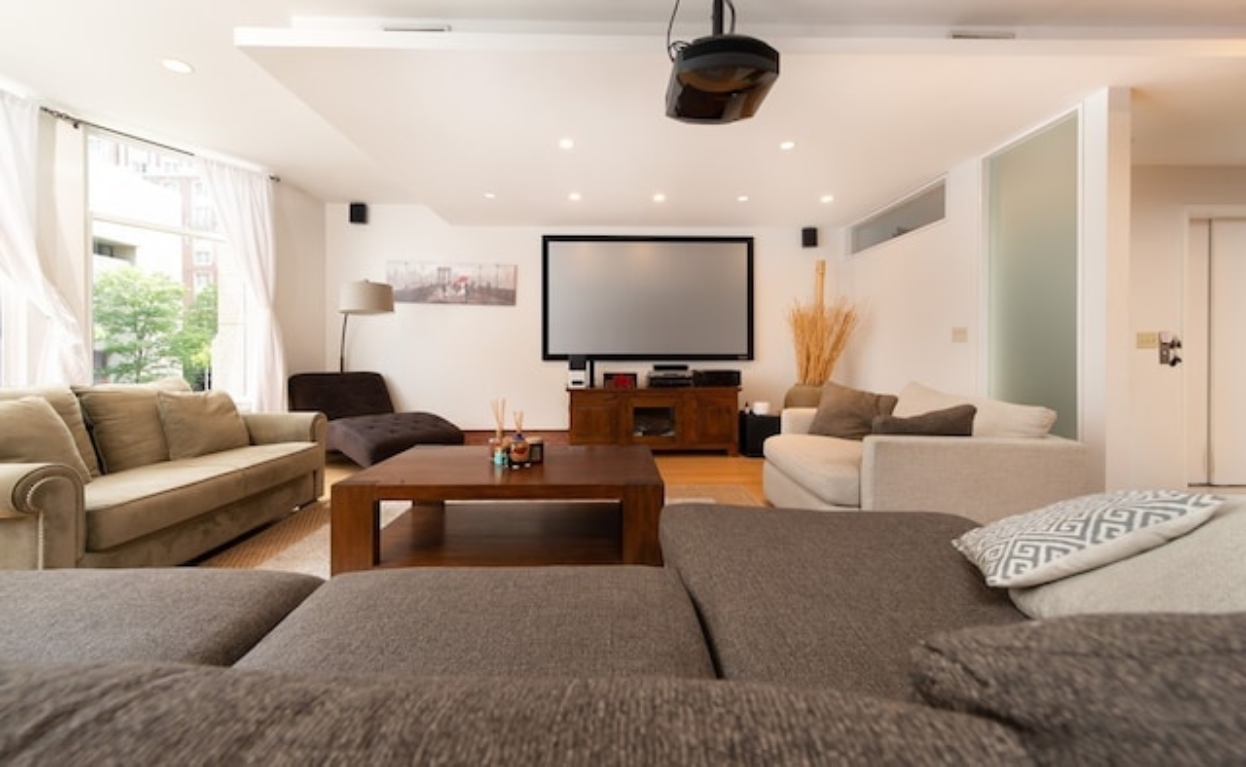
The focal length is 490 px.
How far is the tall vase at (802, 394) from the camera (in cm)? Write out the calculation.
Opposite edges: (784, 396), (821, 396)
Physical span ≈ 35.4 cm
Apparent span = 821 - 784 = 37 px
Distance = focal length · physical span / apparent span = 490 · 35.4 / 37 = 468.8 cm
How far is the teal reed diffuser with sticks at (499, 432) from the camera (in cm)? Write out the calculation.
Opposite edges: (496, 398), (500, 466)
Physical span ≈ 32.5 cm
Apparent span = √((500 - 496)² + (466 - 398)²) = 68 px
Distance = focal length · physical span / apparent span = 490 · 32.5 / 68 = 234.2 cm
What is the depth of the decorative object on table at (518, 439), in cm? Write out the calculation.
Opposite edges: (518, 410), (518, 468)
Physical span ≈ 27.1 cm
Apparent span = 468 - 410 = 58 px
Distance = focal length · physical span / apparent span = 490 · 27.1 / 58 = 228.9 cm
